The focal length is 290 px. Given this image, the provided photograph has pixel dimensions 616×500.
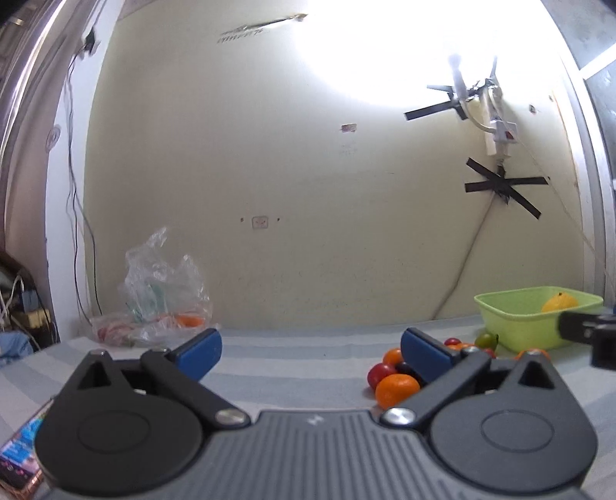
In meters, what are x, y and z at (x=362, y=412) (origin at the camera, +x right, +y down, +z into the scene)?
(0.011, 0.035, 0.061)

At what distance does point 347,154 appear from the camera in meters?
0.542

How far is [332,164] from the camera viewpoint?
0.548 metres

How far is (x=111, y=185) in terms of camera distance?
63.0 cm

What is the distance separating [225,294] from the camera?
0.600 meters

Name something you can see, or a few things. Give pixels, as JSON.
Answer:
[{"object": "phone", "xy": [19, 462]}, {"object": "clear plastic bag", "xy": [161, 303]}]

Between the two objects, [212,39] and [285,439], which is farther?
[212,39]

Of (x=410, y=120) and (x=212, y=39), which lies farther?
(x=212, y=39)

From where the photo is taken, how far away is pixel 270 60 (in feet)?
1.791

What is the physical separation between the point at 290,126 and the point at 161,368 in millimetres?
575

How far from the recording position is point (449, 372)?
7.8 centimetres

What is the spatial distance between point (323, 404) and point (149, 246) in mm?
505

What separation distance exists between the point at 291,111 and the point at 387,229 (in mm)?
322

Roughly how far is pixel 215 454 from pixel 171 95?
0.804 meters

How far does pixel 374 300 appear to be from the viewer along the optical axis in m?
0.556

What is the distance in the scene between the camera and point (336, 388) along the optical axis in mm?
287

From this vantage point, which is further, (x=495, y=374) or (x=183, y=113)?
(x=183, y=113)

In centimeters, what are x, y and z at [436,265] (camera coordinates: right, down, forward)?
(24.2, 0.2, 53.3)
